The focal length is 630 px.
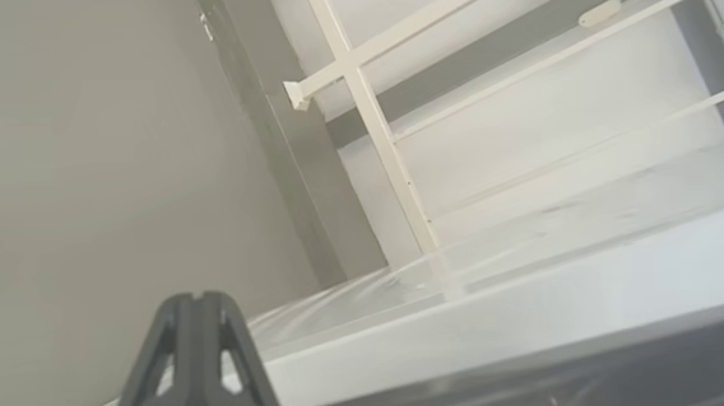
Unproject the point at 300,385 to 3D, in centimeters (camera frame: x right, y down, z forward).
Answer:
(-4.9, 15.3, 51.3)

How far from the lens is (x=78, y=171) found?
91.5cm

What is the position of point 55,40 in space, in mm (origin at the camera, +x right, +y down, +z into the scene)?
(-514, -283, 999)

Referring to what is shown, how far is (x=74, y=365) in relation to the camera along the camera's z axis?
746 mm

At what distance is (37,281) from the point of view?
748mm

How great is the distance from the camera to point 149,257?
969 mm

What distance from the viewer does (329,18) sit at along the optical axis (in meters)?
1.27

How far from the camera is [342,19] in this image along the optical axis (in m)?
1.31

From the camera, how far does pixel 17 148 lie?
2.680 feet

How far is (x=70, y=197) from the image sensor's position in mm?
878

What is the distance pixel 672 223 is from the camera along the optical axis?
47.7 cm

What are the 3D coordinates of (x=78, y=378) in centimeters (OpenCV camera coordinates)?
(-36.0, 22.9, 74.1)
